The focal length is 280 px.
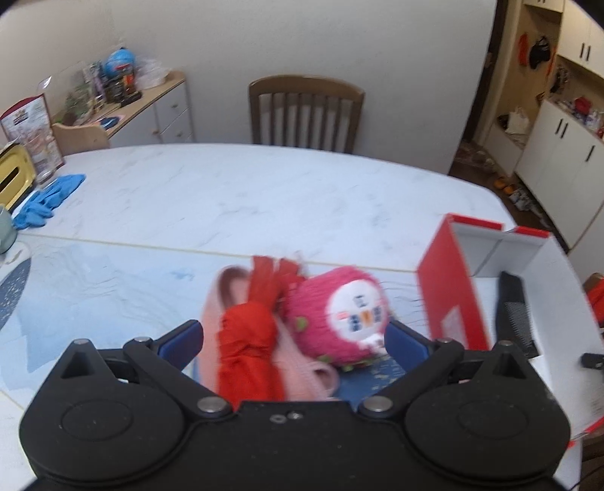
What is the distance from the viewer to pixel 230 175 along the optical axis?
1.619 feet

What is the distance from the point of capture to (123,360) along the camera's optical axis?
81 millimetres

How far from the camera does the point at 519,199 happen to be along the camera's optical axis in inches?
69.36

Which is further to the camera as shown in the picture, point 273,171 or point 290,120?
point 290,120

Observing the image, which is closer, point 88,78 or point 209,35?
point 88,78

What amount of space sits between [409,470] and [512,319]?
37.2cm

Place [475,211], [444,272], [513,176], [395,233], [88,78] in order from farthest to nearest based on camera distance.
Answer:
[513,176], [88,78], [475,211], [395,233], [444,272]

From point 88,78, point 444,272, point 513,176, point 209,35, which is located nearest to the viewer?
point 444,272

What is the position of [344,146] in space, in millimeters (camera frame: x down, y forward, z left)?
(-463, 1115, -203)

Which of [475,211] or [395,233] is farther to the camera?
[475,211]

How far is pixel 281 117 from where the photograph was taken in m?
1.070

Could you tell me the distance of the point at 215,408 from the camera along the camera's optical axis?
0.059 m

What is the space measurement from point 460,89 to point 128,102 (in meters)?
1.321

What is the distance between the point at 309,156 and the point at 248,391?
47.1 cm

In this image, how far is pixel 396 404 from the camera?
0.204 ft

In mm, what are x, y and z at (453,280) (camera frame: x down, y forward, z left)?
(25, 255, -160)

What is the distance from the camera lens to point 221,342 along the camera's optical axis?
211mm

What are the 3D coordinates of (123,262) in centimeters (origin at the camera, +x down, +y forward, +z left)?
(0.8, 35.1, 24.8)

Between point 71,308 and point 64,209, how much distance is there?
268mm

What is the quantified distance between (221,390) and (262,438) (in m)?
0.158

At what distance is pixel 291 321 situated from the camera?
253mm

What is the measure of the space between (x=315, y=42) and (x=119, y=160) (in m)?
0.834

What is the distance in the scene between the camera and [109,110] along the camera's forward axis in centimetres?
72.8
